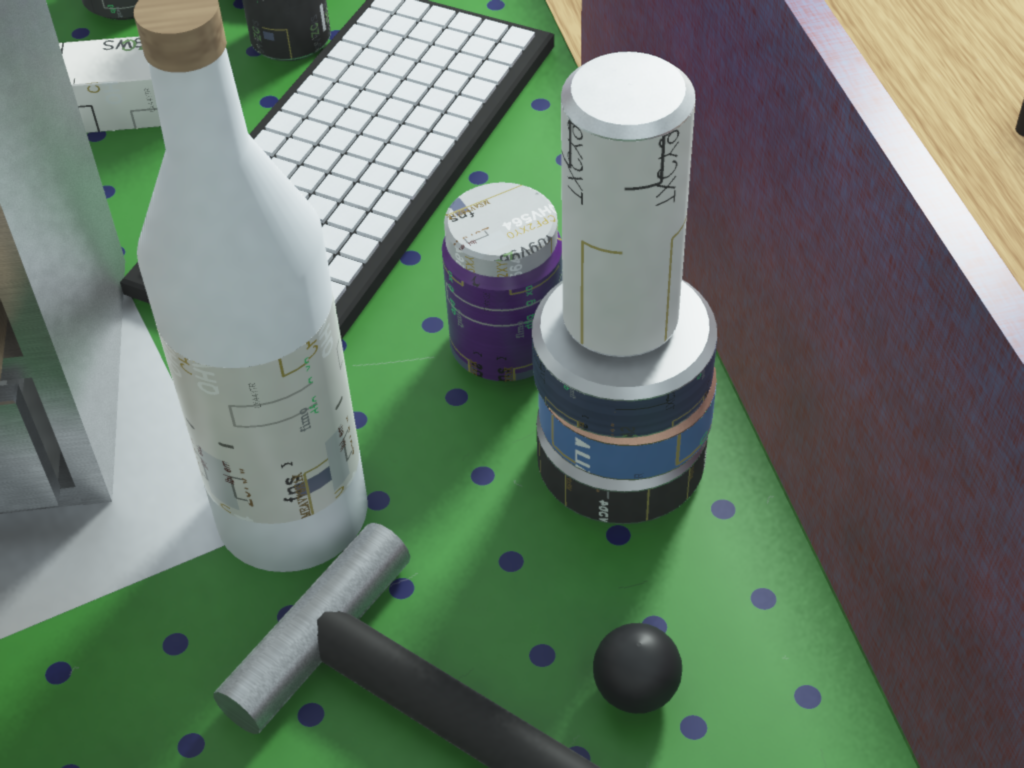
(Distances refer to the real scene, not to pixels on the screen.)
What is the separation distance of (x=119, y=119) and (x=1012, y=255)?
1116 millimetres

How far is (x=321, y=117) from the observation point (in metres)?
0.958

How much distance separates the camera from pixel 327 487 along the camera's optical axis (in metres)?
0.728

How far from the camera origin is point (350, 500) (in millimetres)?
753

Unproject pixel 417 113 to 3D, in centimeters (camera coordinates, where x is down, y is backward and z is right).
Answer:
(-16.5, -95.8, -5.8)

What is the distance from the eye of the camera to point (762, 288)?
99.1cm

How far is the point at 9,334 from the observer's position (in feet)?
2.350

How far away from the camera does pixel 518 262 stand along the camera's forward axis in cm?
76.8

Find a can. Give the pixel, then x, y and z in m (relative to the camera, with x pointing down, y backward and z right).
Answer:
(624, 200), at (-0.073, -0.629, 0.045)

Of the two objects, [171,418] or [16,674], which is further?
[171,418]

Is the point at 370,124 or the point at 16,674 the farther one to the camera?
the point at 370,124

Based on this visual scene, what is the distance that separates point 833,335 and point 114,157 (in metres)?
0.447

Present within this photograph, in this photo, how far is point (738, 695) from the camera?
0.711 metres

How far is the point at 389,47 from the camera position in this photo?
100.1 centimetres

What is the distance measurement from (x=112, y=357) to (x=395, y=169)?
0.672 feet

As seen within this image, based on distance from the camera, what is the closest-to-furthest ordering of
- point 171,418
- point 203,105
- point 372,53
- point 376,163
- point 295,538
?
point 203,105
point 295,538
point 171,418
point 376,163
point 372,53

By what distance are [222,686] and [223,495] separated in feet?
0.289

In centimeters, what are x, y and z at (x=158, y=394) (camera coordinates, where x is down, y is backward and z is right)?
(0.6, -83.9, -18.9)
